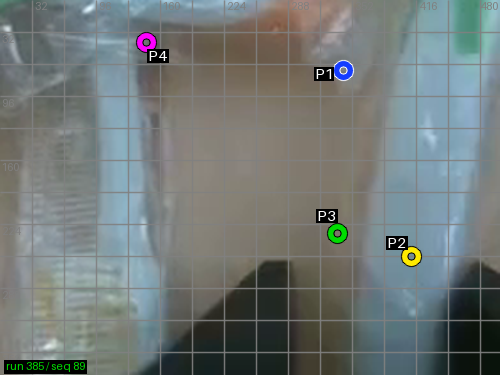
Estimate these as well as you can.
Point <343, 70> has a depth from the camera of 11.0 cm.
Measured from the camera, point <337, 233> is 10.6 cm away.
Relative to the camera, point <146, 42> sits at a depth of 11.0 cm.
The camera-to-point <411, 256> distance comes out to 10.2 cm.
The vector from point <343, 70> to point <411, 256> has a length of 2.7 cm.
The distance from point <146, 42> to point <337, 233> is 3.6 cm.
